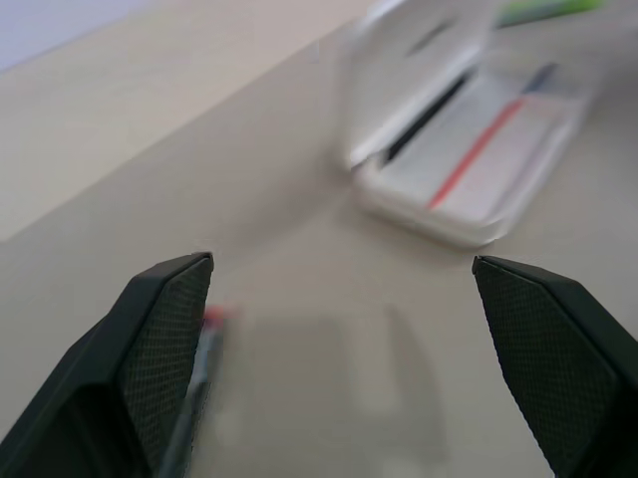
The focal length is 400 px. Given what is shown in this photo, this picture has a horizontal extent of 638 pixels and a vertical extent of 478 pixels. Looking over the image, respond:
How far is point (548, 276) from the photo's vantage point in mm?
79

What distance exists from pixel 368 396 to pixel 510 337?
0.078 meters

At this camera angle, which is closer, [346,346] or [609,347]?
[609,347]

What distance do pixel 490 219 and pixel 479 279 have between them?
0.096 metres

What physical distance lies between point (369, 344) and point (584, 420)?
10.5cm

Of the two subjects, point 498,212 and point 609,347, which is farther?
point 498,212

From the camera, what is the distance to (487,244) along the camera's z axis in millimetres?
184

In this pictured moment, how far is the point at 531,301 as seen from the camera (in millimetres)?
78

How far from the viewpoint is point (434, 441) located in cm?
13.1

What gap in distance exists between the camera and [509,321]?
0.086 meters

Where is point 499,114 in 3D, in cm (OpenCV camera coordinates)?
(11.5, -8.0, 24.6)

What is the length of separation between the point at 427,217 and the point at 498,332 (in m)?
0.108

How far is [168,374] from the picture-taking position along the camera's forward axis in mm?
73

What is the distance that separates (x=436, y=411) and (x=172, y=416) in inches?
3.89

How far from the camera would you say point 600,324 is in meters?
0.065

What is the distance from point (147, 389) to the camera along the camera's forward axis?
0.209 ft

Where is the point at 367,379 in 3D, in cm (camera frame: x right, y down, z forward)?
(1.9, 5.5, 15.3)

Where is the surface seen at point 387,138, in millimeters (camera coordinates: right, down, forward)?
(40, -59, 228)

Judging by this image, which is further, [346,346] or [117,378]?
[346,346]

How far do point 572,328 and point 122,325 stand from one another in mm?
75

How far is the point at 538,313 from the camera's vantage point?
0.245ft
